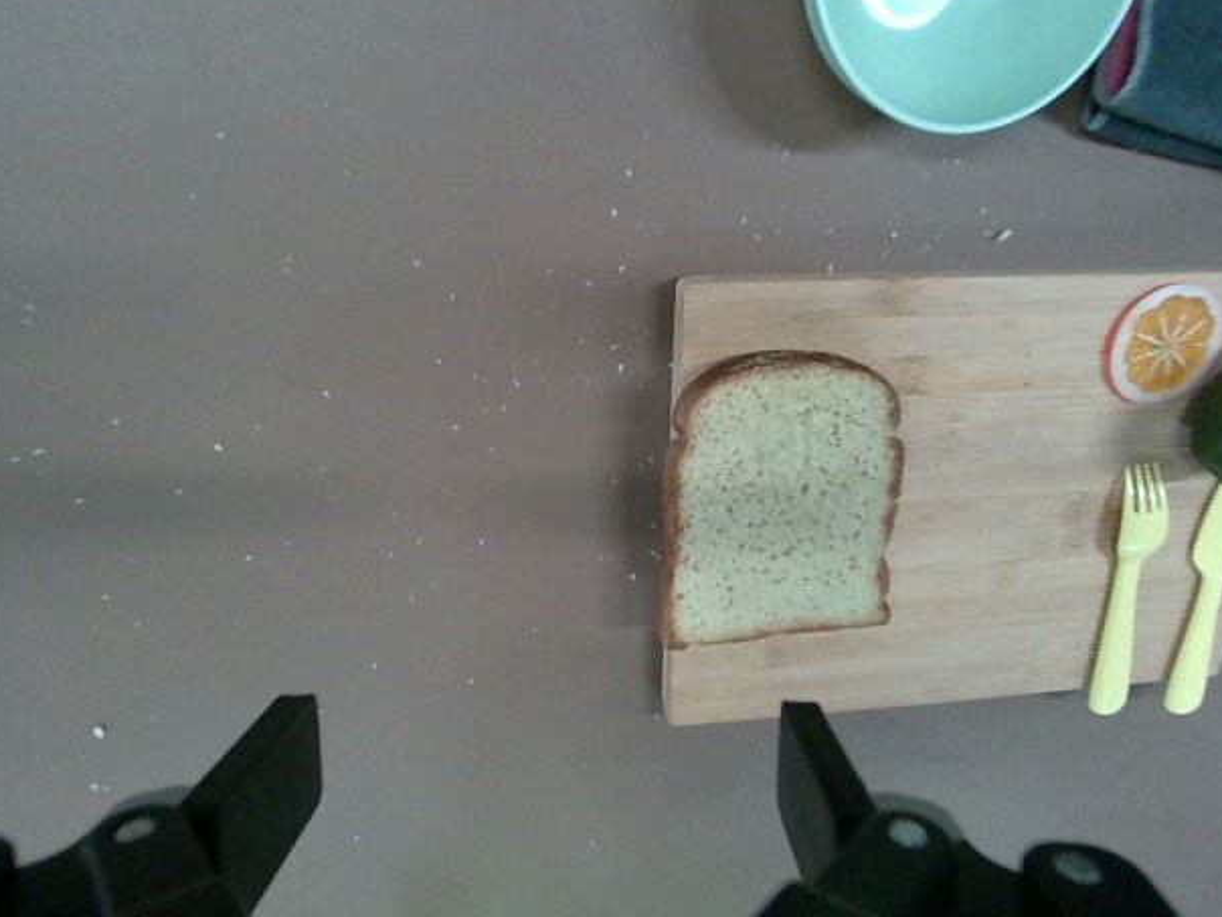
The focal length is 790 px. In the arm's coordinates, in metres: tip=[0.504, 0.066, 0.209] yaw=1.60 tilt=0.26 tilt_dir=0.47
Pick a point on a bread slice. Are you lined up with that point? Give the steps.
Bread slice: at (786, 460)
Where the gripper would land: (528, 411)
Offset right in the image ≈ 0.112 m
Offset up in the image ≈ -0.019 m
Image right, in the arm's axes = (cos(yaw), sin(yaw)) = (cos(1.60), sin(1.60)) = (-0.029, 1.000)
Image up, in the arm's axes = (-sin(yaw), cos(yaw)) = (-1.000, -0.029)
Move = offset right × image right + offset up × image up = 0.112 × (-0.029, 1.000) + (-0.019) × (-1.000, -0.029) = (0.016, 0.113) m
Goal = tip + move = (0.504, 0.066) + (0.016, 0.113) = (0.520, 0.179) m
Distance to move = √(0.016² + 0.113²) = 0.114 m
Lined up (within 0.02 m)? 0.114 ≥ 0.02, so no
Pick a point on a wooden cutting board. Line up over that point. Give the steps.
Wooden cutting board: at (1018, 440)
Where the gripper would land: (528, 411)
Offset right in the image ≈ 0.235 m
Offset up in the image ≈ -0.023 m
Image right, in the arm's axes = (cos(yaw), sin(yaw)) = (cos(1.60), sin(1.60)) = (-0.029, 1.000)
Image up, in the arm's axes = (-sin(yaw), cos(yaw)) = (-1.000, -0.029)
Move = offset right × image right + offset up × image up = 0.235 × (-0.029, 1.000) + (-0.023) × (-1.000, -0.029) = (0.016, 0.236) m
Goal = tip + move = (0.504, 0.066) + (0.016, 0.236) = (0.520, 0.302) m
Distance to move = √(0.016² + 0.236²) = 0.237 m
Lined up already (within 0.02 m)? 0.237 ≥ 0.02, so no
